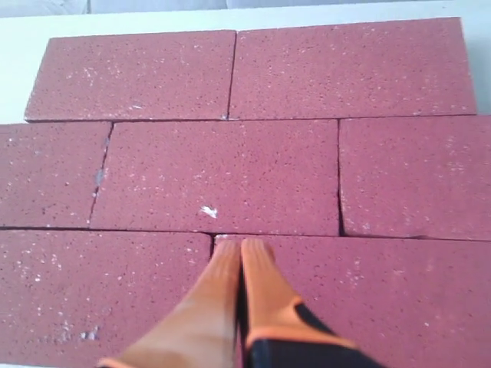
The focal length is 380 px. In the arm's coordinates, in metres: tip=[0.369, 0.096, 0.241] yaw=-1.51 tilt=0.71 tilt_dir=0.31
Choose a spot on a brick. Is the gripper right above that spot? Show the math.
Brick: at (404, 68)
Spot straight below the gripper: (289, 288)
Error right in the image: about 0.118 m
Error up in the image: about 0.211 m
Image right, in the arm's axes = (cos(yaw), sin(yaw)) = (cos(-1.51), sin(-1.51)) = (0.061, -0.998)
Image up, in the arm's axes = (-sin(yaw), cos(yaw)) = (0.998, 0.061)
Move = error right * image right + error up * image up = 0.118 * (0.061, -0.998) + 0.211 * (0.998, 0.061) = (0.218, -0.105) m
Goal = tip + move = (0.369, 0.096) + (0.218, -0.105) = (0.587, -0.009) m
Distance to move = sqrt(0.218^2 + (-0.105)^2) = 0.242 m
Lined up (within 0.02 m)? 0.242 >= 0.02, so no
